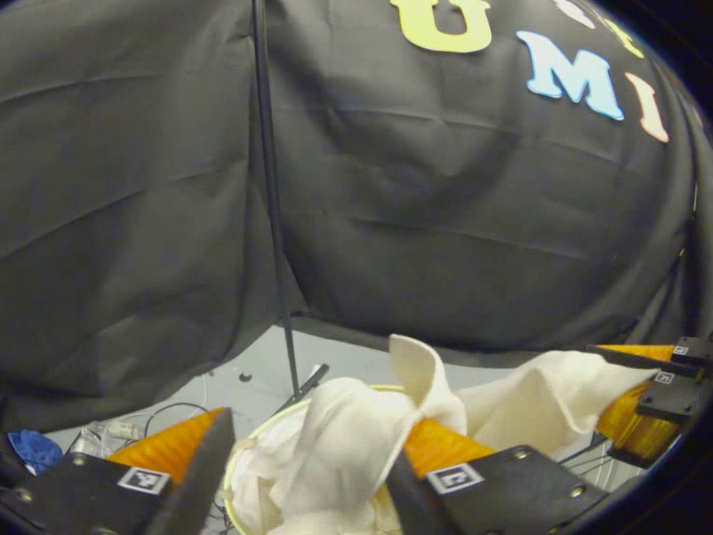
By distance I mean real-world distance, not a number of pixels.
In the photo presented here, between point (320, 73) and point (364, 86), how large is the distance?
0.130m

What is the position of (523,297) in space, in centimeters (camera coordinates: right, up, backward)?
(50.5, -9.9, -78.6)

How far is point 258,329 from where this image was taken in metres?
0.986

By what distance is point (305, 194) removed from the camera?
0.836 meters

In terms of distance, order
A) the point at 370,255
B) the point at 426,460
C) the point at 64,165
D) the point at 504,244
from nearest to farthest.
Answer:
the point at 426,460 < the point at 64,165 < the point at 504,244 < the point at 370,255

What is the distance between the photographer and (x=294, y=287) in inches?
39.15

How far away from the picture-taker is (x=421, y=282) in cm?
86.7

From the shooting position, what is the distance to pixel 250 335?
962mm

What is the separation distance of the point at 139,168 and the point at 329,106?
1.693ft

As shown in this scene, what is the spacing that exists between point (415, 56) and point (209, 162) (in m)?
0.632

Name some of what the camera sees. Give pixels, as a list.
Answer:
- thin black rack pole (275, 208)
- white garment (344, 456)

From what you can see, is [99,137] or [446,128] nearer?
[99,137]

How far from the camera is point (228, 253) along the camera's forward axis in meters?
0.798

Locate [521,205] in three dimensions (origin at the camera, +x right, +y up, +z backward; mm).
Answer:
(439, 176, -677)

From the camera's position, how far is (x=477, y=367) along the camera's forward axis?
34.21 inches

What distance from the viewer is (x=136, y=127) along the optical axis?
463 millimetres

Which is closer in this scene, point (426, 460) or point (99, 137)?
point (426, 460)

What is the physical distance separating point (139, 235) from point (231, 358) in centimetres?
56.1
